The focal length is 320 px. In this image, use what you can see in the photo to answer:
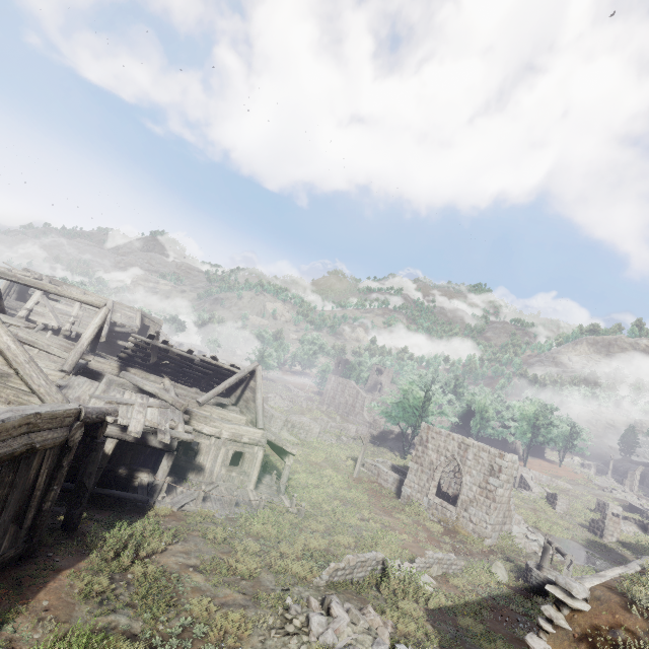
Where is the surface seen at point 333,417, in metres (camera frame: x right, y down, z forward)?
(1.40, 15.11, 52.84)

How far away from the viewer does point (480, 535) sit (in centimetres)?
1883

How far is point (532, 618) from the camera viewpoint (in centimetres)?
1059

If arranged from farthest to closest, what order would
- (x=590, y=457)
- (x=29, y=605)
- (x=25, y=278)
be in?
(x=590, y=457)
(x=25, y=278)
(x=29, y=605)

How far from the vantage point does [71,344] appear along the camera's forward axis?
14984 millimetres

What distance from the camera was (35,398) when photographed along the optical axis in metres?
7.23

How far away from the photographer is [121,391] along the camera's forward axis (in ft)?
46.5

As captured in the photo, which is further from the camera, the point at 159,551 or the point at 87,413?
the point at 159,551

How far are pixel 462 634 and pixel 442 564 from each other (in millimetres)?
5052

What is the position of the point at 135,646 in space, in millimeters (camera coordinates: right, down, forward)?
(-3256, 5542, 5586)

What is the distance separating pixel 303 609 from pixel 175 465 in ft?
33.1

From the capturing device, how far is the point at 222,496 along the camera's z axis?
1442cm

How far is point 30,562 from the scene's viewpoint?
7211 millimetres

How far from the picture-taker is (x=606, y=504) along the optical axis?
30.0 meters

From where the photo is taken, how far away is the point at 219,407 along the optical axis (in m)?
19.3

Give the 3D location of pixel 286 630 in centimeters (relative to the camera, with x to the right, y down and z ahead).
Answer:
(-79, 634, 673)

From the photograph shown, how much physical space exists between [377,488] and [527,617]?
14140 mm

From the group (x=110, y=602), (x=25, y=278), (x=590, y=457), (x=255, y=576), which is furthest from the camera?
(x=590, y=457)

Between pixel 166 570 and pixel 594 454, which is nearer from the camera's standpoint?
pixel 166 570

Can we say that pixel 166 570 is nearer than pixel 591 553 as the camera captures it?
Yes

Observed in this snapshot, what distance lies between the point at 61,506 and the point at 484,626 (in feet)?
45.2

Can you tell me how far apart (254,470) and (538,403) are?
45.7 metres

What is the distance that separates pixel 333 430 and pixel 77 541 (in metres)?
37.4
